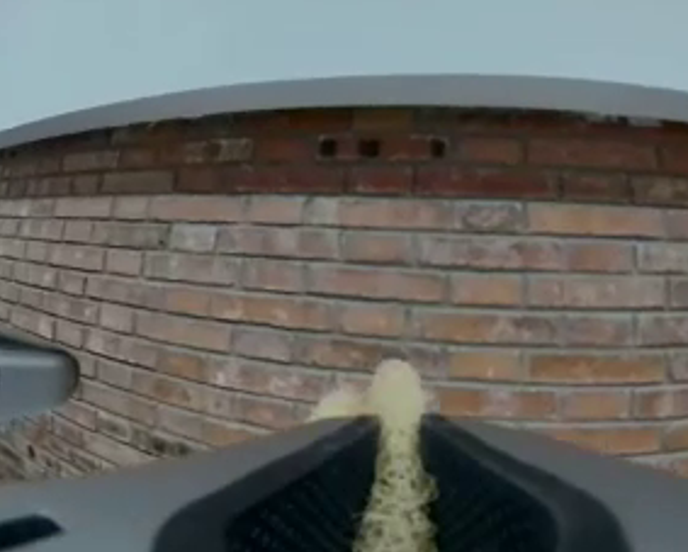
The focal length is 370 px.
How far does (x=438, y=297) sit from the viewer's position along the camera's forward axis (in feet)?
1.835

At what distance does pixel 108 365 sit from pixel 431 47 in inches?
33.81

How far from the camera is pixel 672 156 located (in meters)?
0.452

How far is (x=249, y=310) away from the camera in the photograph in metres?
0.648

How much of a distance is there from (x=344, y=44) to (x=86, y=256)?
72.0cm

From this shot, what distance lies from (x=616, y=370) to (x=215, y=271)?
0.701 metres

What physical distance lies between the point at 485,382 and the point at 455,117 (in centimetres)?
43.8

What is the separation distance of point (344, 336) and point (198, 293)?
28.9cm

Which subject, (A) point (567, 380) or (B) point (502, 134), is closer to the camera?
(A) point (567, 380)

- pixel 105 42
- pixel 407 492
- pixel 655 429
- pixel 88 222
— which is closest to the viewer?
pixel 407 492

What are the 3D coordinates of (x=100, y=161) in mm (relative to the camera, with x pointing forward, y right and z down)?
(785, -583, -252)

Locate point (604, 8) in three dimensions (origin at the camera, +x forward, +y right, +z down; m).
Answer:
(0.371, 0.375, -0.393)

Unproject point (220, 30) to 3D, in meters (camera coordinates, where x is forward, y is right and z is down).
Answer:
(0.546, -0.227, -0.412)

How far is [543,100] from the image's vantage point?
455 millimetres

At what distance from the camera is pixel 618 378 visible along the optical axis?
473 millimetres

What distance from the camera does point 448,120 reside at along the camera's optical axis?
1.856 feet

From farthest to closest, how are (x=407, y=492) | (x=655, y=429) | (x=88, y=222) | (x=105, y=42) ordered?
(x=88, y=222) > (x=105, y=42) > (x=655, y=429) > (x=407, y=492)

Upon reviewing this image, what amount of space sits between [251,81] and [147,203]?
1.220 feet

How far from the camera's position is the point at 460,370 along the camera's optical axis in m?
0.545

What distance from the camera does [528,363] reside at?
515mm

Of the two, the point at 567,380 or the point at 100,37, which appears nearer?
the point at 567,380

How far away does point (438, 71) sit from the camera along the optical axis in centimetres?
43.8
